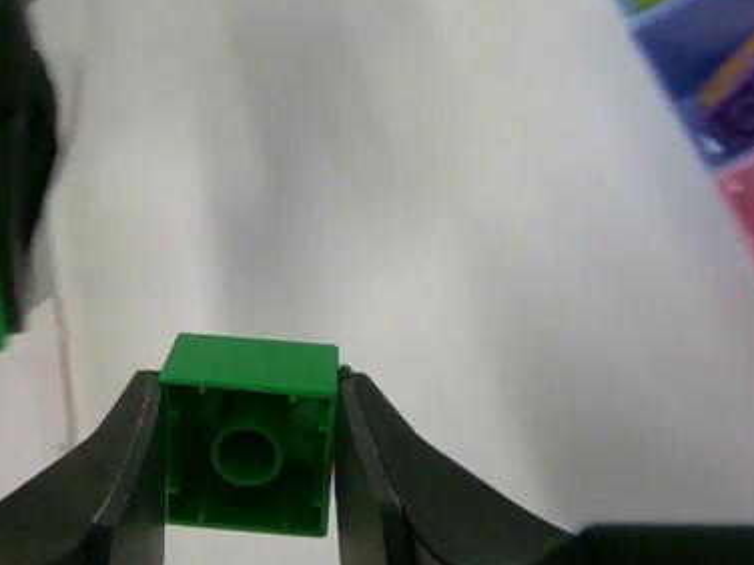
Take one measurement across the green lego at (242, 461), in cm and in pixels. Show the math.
True size ≈ 3.4 cm
Endpoints: (238, 528), (252, 339)
Size in pixels = √((252 − 238)² + (528 − 339)²) = 190 px
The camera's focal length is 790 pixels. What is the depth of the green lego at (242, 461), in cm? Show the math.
Distance = focal length × true size ÷ size in pixels = 790 × 3.4 ÷ 190 = 14.1 cm
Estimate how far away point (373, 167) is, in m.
0.47
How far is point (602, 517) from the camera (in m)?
0.34
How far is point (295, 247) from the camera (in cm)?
48.6
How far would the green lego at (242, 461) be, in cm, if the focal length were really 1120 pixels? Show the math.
Distance = focal length × true size ÷ size in pixels = 1120 × 3.4 ÷ 190 = 20.0 cm
